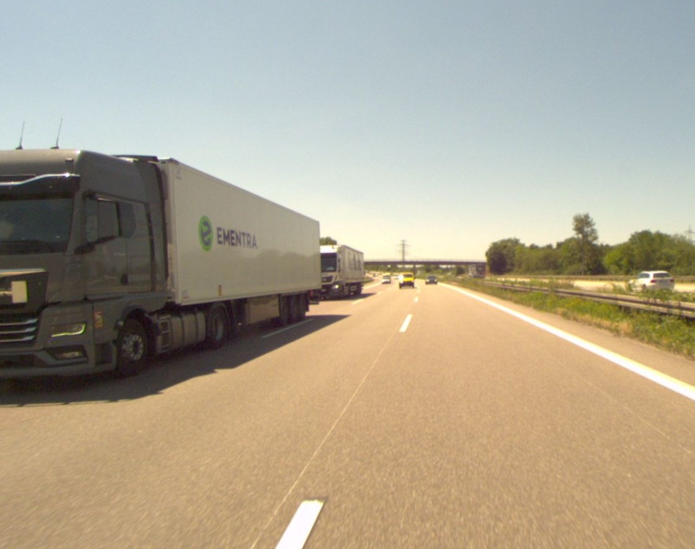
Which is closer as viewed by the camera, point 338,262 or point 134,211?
point 134,211

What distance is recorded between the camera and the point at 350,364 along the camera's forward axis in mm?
10718

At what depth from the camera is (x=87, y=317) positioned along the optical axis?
924cm

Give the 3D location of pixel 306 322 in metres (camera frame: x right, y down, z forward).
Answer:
(-1.33, 1.81, 21.72)

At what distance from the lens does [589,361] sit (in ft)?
31.1

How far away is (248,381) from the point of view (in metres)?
9.80

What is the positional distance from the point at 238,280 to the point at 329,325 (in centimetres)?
562

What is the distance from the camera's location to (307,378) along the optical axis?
9740 millimetres

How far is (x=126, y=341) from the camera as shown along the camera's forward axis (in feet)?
33.4

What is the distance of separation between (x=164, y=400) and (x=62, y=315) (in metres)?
1.96

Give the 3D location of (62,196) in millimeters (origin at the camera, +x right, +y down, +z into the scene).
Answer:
(-4029, -1135, 9188)

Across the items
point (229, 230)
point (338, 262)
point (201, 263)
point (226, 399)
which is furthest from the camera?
point (338, 262)

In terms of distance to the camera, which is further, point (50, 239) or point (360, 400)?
point (50, 239)

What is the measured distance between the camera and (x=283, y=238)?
754 inches

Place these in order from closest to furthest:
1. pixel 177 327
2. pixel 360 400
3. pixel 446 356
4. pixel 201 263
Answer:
pixel 360 400
pixel 446 356
pixel 177 327
pixel 201 263

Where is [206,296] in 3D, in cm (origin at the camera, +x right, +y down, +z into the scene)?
(-292, 48, 1307)

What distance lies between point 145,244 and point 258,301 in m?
6.19

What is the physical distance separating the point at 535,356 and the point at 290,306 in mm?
11297

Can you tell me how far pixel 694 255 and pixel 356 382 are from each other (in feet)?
195

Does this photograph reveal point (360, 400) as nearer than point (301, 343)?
Yes

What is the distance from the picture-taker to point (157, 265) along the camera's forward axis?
1105 cm

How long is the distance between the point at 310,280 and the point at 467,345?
35.5 ft

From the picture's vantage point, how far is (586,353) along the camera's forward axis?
1084cm
